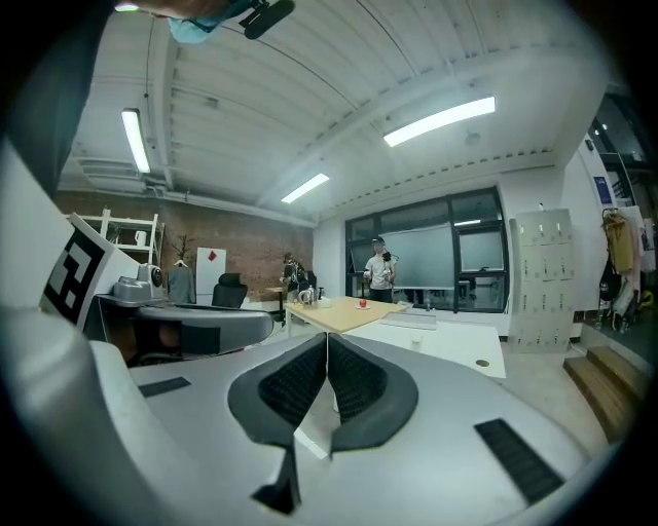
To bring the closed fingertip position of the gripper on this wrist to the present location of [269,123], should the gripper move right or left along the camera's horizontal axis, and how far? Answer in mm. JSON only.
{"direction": "left", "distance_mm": 711}

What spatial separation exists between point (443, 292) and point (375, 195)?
2440 mm

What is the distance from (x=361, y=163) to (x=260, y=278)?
3301 millimetres

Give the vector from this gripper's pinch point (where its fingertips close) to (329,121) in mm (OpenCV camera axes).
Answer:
(4, -1673, 1381)

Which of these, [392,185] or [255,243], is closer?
[392,185]

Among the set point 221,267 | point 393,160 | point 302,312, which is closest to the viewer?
point 302,312

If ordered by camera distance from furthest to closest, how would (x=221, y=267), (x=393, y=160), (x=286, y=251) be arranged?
(x=286, y=251)
(x=221, y=267)
(x=393, y=160)

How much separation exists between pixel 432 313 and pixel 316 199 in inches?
137.59

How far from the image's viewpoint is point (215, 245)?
293.2 centimetres

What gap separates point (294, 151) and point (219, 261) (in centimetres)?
227.1

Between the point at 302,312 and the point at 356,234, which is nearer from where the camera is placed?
the point at 302,312

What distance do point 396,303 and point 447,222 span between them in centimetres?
197.7

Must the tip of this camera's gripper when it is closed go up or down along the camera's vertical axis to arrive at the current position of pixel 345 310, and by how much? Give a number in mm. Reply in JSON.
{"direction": "down", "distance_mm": 451}

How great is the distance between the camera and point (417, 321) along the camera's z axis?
38.86 inches

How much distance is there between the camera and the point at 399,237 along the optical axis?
128.75 inches

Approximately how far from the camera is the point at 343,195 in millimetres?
3463

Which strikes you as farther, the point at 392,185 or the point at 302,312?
the point at 392,185

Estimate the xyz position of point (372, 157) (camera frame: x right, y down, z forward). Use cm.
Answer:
(66.9, -157.9, 213.9)

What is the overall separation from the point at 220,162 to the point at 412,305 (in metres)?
4.347

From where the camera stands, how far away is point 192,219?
8.467ft

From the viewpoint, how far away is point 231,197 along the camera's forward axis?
3.198 metres

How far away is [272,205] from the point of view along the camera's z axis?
381.6 centimetres

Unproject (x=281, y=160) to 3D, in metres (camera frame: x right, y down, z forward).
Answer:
(-0.766, -1.547, 2.163)

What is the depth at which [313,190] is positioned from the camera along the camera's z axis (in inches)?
126.92

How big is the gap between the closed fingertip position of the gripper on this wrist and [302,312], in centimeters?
134.7

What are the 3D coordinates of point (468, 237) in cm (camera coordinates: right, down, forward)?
(250.3, -37.7, 225.6)

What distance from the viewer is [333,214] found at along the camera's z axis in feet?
13.625
